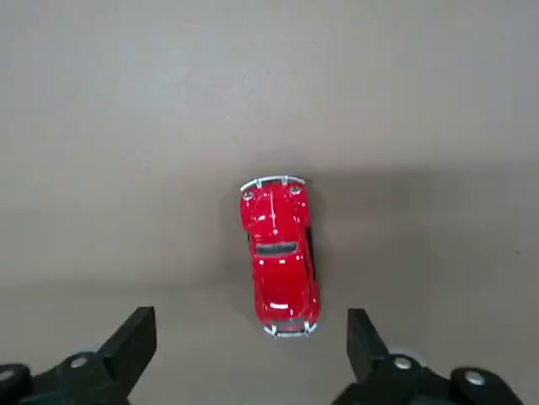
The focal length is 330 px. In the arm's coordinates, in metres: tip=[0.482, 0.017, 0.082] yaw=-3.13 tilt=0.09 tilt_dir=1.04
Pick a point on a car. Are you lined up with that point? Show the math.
Car: pixel (279, 255)
Spot straight below the gripper: (262, 272)
Gap right in the image ≈ 0.010 m
Gap up in the image ≈ 0.012 m
Image right, in the arm's axes = (cos(yaw), sin(yaw)) = (cos(-3.13), sin(-3.13)) = (-1.000, -0.012)
Image up, in the arm's axes = (-sin(yaw), cos(yaw)) = (0.012, -1.000)
Move = gap right × image right + gap up × image up = 0.010 × (-1.000, -0.012) + 0.012 × (0.012, -1.000) = (-0.010, -0.012) m
New position = tip + move = (0.482, 0.017) + (-0.010, -0.012) = (0.472, 0.005) m
Distance to move = √((-0.010)² + (-0.012)²) = 0.016 m
Lined up (within 0.02 m)? 0.016 < 0.02, so yes
